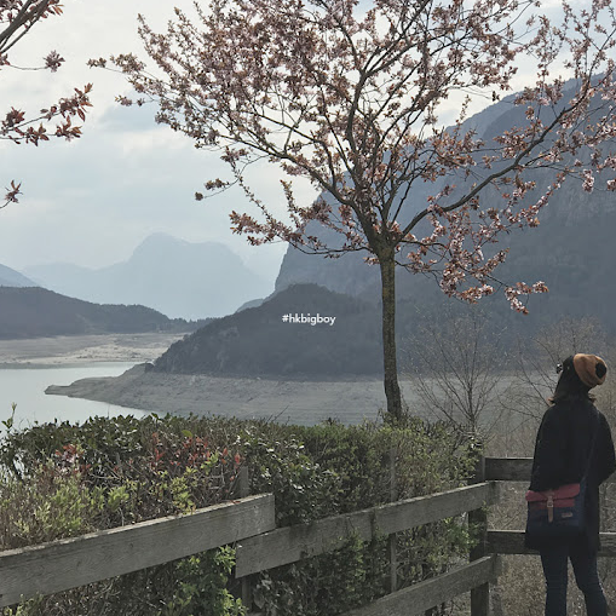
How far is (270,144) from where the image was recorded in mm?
10516

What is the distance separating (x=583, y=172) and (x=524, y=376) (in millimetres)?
42800

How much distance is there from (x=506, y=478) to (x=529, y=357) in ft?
201

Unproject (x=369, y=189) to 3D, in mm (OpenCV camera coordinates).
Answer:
(656, -1260, 9866)

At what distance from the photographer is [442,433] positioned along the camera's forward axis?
7.03m

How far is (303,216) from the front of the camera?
1157 cm

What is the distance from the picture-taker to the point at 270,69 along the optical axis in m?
10.4

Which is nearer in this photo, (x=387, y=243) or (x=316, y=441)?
(x=316, y=441)

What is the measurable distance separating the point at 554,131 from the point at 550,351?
1517 inches

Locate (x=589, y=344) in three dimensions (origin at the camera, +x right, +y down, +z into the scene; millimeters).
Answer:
(22000, 2835, 72228)

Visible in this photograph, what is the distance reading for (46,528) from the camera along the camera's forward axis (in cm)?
349

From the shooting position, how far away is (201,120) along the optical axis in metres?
10.7

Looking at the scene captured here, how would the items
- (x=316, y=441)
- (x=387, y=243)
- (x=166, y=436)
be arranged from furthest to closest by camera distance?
(x=387, y=243) > (x=316, y=441) > (x=166, y=436)

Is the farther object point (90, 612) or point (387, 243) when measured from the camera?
point (387, 243)

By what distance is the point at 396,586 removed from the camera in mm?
6193

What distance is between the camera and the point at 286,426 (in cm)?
591

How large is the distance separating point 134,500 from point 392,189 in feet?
20.8

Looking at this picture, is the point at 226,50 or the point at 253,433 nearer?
the point at 253,433

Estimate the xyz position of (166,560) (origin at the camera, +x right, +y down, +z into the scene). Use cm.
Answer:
(-60, 107, 391)

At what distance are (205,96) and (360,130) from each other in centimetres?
181

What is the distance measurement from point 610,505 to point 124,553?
35.3 metres

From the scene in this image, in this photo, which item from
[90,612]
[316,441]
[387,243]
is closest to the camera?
[90,612]

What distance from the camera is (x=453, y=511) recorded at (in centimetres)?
677
